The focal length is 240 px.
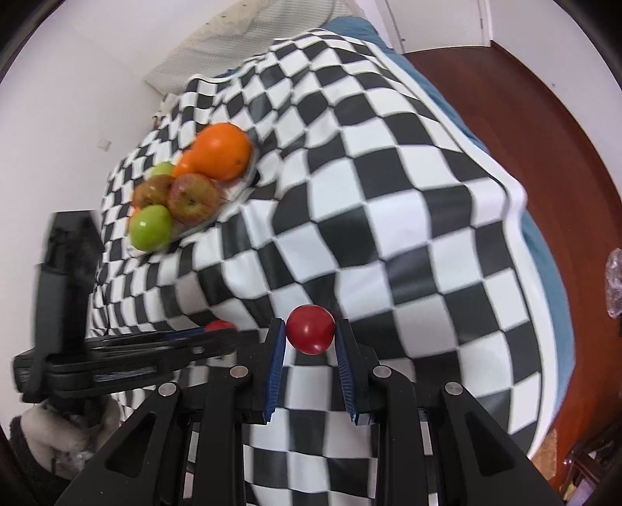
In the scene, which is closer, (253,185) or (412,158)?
(412,158)

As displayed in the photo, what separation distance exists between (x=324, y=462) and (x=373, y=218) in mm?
209

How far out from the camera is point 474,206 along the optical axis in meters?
0.14

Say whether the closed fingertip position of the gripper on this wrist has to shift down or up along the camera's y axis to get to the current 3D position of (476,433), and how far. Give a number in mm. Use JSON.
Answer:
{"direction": "down", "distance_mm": 17}

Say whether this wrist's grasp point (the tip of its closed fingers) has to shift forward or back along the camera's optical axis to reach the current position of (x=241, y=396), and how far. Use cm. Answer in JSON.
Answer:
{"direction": "back", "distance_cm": 5.8}

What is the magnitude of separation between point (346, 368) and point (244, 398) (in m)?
0.04

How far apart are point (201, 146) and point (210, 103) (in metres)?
0.21

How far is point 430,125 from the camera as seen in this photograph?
6.77 inches

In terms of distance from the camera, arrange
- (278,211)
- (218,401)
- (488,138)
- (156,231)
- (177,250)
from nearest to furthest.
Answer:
(218,401), (278,211), (156,231), (177,250), (488,138)

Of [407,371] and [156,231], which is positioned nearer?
[407,371]

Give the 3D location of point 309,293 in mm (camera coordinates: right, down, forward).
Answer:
(0, 25, 208)

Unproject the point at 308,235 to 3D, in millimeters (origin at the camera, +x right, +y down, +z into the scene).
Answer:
(-1, -22, 181)

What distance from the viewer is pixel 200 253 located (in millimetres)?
243

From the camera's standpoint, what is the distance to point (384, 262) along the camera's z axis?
0.549 feet

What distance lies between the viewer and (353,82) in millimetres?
201

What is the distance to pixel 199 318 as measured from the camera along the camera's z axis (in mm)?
255

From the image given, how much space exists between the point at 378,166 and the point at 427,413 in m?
0.16

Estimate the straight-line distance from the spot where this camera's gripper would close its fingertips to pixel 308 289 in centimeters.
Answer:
7.9

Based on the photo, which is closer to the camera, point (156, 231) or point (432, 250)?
point (432, 250)

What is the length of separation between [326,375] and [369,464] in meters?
0.10

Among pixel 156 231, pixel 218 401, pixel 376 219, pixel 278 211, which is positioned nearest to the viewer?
pixel 218 401

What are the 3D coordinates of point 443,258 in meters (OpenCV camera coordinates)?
(0.102, -0.004, 0.160)

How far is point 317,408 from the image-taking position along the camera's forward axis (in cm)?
18.9

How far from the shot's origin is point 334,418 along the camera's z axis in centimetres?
17.9

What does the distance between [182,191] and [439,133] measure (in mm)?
276

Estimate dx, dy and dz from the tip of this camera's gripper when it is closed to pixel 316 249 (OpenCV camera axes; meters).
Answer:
(0.005, -0.047, 0.054)

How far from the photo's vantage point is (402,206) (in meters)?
0.15
